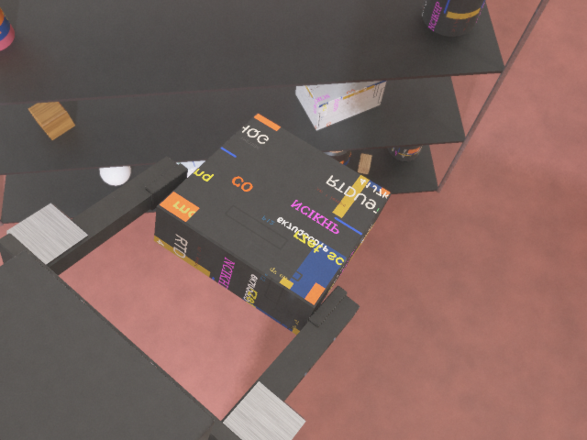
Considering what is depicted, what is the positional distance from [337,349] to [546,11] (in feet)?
3.02

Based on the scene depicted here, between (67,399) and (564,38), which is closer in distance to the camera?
(67,399)

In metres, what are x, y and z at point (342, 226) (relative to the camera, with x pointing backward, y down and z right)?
(-0.260, 0.003, 0.022)

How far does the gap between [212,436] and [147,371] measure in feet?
0.10

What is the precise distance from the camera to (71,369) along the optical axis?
0.18 metres

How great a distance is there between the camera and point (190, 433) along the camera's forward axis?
180mm

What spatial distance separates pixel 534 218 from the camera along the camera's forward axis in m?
1.12

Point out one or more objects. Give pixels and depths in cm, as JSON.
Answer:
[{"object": "box", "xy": [271, 220], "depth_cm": 25.2}]

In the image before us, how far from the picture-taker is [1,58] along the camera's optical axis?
31.08 inches

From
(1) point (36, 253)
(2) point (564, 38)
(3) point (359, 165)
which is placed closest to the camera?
(1) point (36, 253)

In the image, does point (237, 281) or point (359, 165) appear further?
point (359, 165)

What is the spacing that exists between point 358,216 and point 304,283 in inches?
1.86

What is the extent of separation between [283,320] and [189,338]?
0.81 m

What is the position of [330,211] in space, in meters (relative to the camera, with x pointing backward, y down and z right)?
(-0.263, -0.004, 0.017)

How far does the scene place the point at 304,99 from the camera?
0.96 meters

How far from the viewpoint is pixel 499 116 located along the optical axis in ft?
3.98

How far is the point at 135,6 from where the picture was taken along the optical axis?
83.0 cm

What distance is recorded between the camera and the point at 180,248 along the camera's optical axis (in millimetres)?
256
